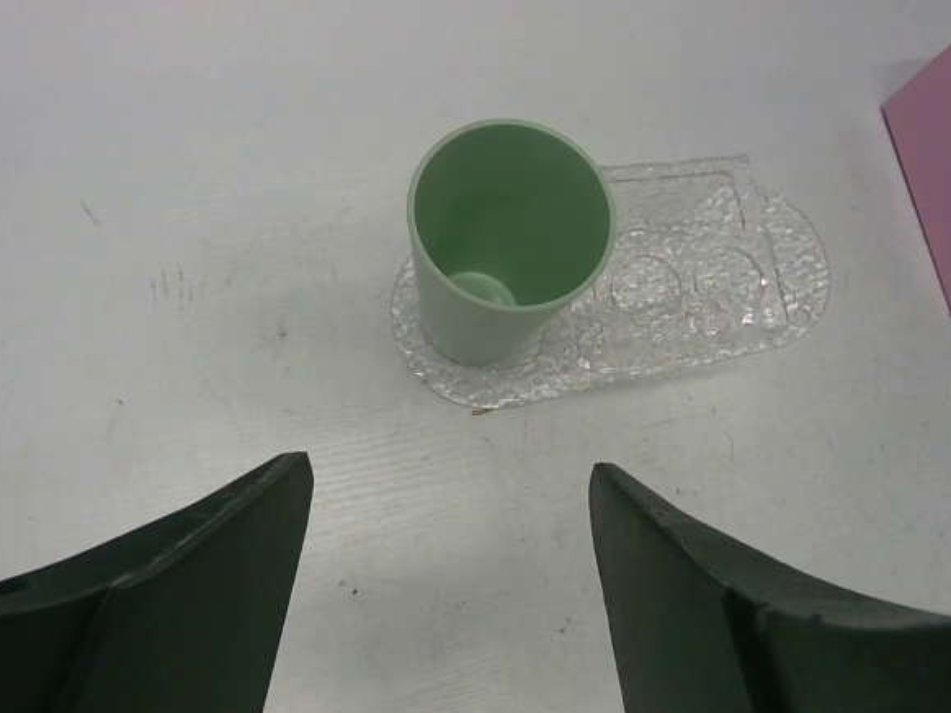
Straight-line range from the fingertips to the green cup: twenty-one centimetres.
